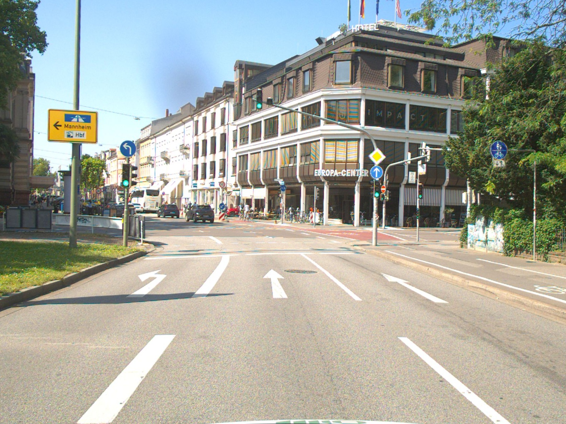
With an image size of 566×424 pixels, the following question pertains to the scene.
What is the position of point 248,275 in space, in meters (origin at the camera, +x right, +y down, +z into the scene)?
(-0.82, 1.42, 13.55)

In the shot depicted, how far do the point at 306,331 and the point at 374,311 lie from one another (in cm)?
217

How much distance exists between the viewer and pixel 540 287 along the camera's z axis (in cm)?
1152

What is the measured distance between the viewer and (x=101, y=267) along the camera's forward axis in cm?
1463

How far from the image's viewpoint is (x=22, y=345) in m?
6.50

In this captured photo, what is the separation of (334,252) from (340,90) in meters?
28.9

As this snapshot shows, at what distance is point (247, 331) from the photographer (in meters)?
7.23

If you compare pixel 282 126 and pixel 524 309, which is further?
pixel 282 126

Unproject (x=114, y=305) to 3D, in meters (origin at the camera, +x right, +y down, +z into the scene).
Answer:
(-2.72, 1.44, 9.28)

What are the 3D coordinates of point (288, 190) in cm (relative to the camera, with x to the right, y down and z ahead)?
(62, -226, 6397)

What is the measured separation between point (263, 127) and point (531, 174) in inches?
1791

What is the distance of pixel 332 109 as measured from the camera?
55684 mm

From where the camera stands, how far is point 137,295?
1039 cm

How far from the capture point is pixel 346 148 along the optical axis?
4965 cm

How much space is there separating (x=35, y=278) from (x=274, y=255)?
9672 mm

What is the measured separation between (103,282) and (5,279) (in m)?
2.23

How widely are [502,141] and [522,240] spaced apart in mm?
4385

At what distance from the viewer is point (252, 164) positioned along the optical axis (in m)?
66.5

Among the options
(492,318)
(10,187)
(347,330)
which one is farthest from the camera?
(10,187)

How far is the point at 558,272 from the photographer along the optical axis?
14948 mm

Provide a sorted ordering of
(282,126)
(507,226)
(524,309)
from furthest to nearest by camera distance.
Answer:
1. (282,126)
2. (507,226)
3. (524,309)

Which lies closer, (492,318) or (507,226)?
(492,318)

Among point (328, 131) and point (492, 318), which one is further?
point (328, 131)
